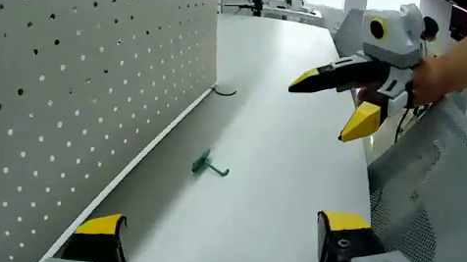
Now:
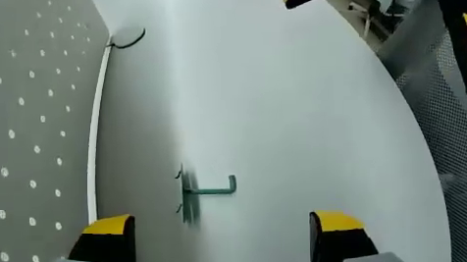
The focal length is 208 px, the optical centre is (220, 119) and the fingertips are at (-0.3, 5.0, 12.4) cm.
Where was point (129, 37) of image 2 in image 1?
[226, 90]
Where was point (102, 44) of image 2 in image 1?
[207, 85]
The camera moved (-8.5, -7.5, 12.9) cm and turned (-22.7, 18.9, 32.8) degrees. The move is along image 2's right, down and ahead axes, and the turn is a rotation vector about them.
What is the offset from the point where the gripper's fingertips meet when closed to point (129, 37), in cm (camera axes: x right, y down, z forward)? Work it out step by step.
Same point in image 1: (226, 90)
Lens distortion: too large to triangulate
Depth ≈ 26.8 cm
Right of the camera ≈ -13.3 cm
Down from the camera ≈ -12.0 cm
From the fingertips = (right, down, depth) − fingertips = (-13.3, -12.0, 26.8) − (-0.3, 5.0, 12.4) = (-13.0, -17.0, 14.4) cm
Would the fingertips close on that exact spot? no
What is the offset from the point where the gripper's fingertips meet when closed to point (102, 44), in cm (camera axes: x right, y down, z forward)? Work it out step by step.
Same point in image 1: (207, 85)
Lens distortion: too large to triangulate
Depth ≈ 24.1 cm
Right of the camera ≈ -16.4 cm
Down from the camera ≈ -10.4 cm
From the fingertips = (right, down, depth) − fingertips = (-16.4, -10.4, 24.1) − (-0.3, 5.0, 12.4) = (-16.1, -15.4, 11.7) cm
Would the fingertips close on that exact spot? no
